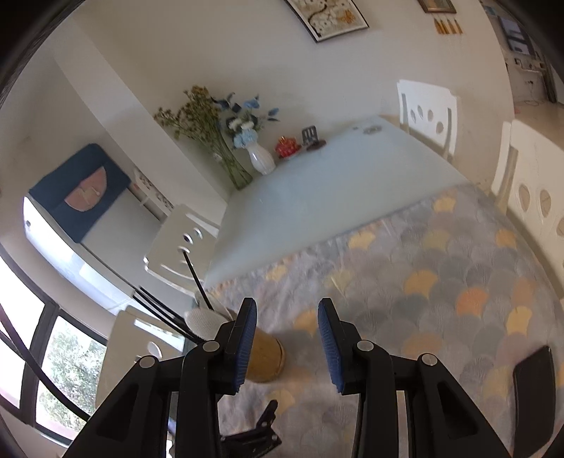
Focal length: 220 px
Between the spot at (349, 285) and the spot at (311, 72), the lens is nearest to the spot at (349, 285).
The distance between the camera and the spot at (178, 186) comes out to 885 mm.
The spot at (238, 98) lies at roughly 754 mm from the camera.
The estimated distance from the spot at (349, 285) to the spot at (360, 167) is 404 mm.
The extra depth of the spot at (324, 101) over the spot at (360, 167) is 189 mm.
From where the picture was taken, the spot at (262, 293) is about 463 mm away.
